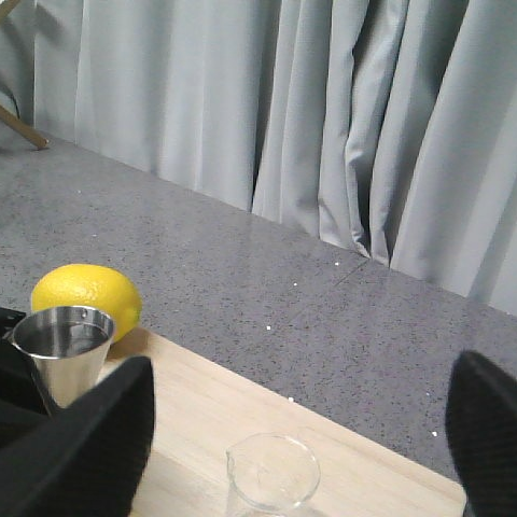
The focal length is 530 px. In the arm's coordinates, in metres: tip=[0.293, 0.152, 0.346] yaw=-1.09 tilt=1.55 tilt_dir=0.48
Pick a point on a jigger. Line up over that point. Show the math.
Jigger: pixel (64, 349)
Spot straight below the gripper: below the image
Error right in the image ≈ -0.116 m
Error up in the image ≈ 0.142 m
Image right, in the arm's axes = (cos(yaw), sin(yaw)) = (cos(-1.09), sin(-1.09)) = (0.462, -0.887)
Image up, in the arm's axes = (-sin(yaw), cos(yaw)) = (0.887, 0.462)
Move = error right * image right + error up * image up = -0.116 * (0.462, -0.887) + 0.142 * (0.887, 0.462) = (0.072, 0.168) m
Goal = tip + move = (0.293, 0.152) + (0.072, 0.168) = (0.365, 0.320) m
Distance to move = sqrt(0.072^2 + 0.168^2) = 0.183 m
Lined up to begin with (within 0.02 m)? 0.183 >= 0.02, so no
